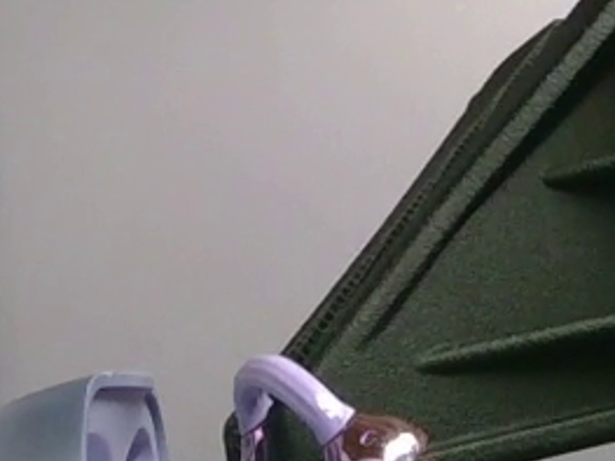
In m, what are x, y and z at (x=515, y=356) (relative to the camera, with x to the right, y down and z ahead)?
(0.027, 0.016, 0.131)

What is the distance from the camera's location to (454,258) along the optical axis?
0.439ft

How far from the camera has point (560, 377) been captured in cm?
13.3

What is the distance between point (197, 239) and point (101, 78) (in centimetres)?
17.8

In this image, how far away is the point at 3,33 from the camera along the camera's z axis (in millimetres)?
967

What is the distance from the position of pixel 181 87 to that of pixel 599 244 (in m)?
0.78

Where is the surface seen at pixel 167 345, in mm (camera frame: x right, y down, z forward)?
(-123, 99, 898)

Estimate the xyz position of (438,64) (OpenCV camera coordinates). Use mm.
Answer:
(104, -133, 806)

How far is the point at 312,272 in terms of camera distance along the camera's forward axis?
846 millimetres

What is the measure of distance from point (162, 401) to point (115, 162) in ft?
0.71

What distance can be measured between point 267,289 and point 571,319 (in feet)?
2.40

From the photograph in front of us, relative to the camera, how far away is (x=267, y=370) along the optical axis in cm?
11.8

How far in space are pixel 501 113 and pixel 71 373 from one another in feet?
2.77

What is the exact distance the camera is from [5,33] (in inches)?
38.08

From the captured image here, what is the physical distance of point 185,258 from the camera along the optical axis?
35.12 inches

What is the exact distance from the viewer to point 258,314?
0.87m

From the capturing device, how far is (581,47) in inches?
5.51
